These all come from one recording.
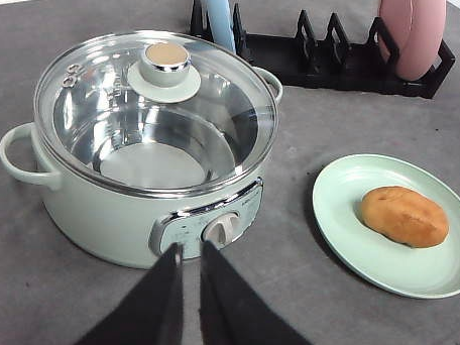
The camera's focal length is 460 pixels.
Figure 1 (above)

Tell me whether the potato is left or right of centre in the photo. Right.
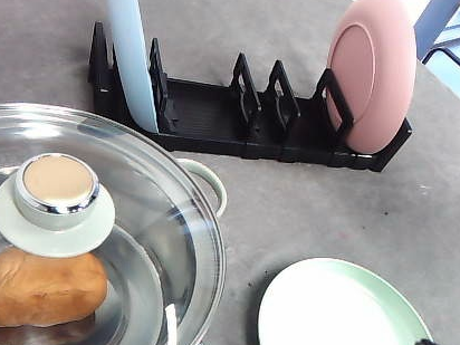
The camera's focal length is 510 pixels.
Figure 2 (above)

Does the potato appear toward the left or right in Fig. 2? Left.
